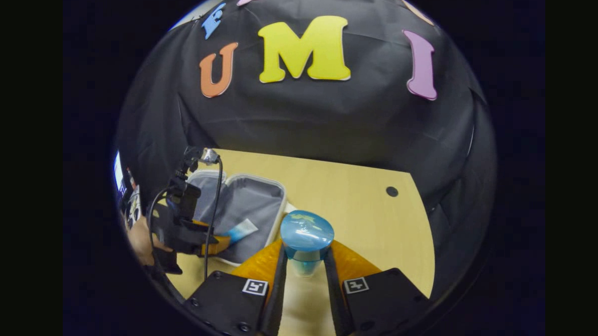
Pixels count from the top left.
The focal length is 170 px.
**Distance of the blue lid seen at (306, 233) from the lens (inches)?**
Close to 4 in.

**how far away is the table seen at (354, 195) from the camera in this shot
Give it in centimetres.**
Around 50 cm.

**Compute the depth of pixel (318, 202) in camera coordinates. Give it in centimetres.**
That's 49 cm.

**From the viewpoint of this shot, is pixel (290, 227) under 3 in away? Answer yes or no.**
no

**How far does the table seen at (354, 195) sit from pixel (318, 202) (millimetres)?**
That's roughly 121 mm.

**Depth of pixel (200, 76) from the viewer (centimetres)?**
Close to 56 cm.

